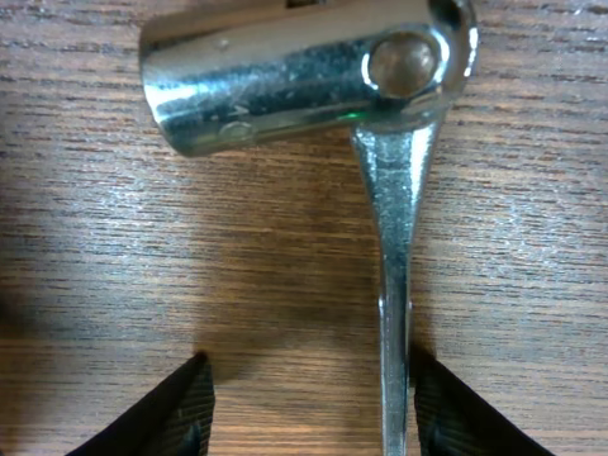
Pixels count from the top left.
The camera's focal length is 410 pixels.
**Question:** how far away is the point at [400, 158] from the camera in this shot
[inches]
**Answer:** About 2.4in

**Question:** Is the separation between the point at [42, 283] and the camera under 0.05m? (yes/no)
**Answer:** No

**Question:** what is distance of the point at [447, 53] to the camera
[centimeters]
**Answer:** About 4.9cm

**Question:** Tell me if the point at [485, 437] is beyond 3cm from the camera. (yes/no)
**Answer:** Yes

